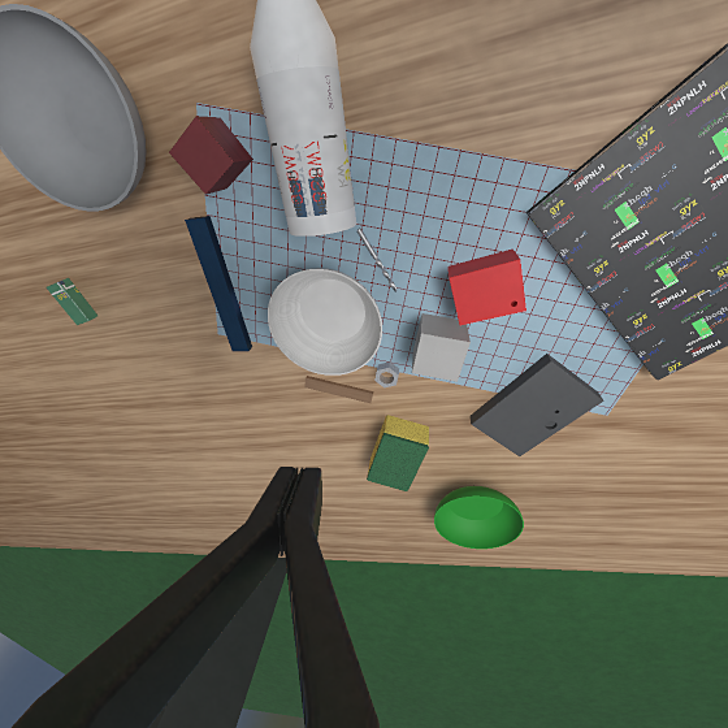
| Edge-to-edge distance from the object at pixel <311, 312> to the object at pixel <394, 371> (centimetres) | 4 |
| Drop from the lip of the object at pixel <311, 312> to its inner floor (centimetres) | 4 |
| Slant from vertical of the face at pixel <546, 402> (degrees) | 90 |
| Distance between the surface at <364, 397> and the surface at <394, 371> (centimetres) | 6 |
